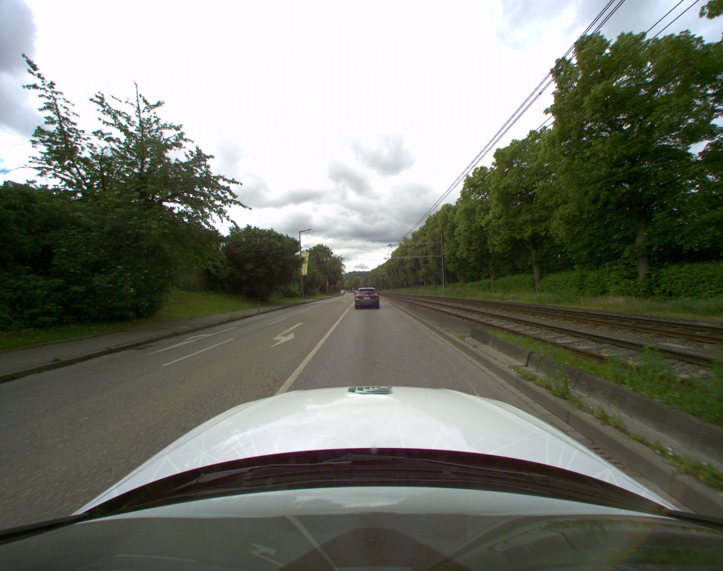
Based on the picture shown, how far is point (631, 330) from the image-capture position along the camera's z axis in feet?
25.6

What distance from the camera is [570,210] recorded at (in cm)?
1597

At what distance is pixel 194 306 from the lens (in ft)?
58.5

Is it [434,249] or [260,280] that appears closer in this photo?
[260,280]

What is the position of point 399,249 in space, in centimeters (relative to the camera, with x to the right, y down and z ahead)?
(951, -976, 7816)

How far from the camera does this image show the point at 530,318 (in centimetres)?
1097

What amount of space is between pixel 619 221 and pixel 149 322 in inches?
921

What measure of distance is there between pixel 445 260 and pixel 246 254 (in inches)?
1133

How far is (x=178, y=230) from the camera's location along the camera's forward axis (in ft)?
36.5

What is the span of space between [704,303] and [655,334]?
403 centimetres

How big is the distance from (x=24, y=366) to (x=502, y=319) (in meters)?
14.1

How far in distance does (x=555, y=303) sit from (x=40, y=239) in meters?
23.2

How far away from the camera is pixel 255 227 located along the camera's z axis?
29.3 m

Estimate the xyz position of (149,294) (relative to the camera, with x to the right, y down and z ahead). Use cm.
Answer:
(-1015, 47, 1266)

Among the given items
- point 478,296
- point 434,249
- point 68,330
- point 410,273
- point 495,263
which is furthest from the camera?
point 410,273

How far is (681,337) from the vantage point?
6.58m

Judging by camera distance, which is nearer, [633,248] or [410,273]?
[633,248]

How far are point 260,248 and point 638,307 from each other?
26.4 meters

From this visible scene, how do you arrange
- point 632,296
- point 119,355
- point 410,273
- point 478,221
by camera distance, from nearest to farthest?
point 119,355 → point 632,296 → point 478,221 → point 410,273

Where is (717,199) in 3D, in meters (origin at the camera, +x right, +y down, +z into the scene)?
(15.20, -3.62, 11.71)

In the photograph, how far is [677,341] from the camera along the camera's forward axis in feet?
20.7

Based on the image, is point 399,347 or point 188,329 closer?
point 399,347

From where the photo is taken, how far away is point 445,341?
7.27 m
